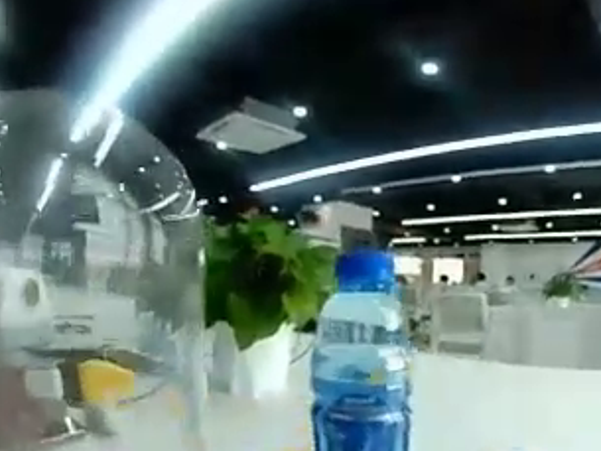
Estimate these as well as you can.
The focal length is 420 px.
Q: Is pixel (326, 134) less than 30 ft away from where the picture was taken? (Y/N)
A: Y
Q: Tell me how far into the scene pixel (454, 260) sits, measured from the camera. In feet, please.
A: Around 14.9 ft.
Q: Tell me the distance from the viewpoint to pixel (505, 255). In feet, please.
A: It's roughly 15.0 ft from the lens.
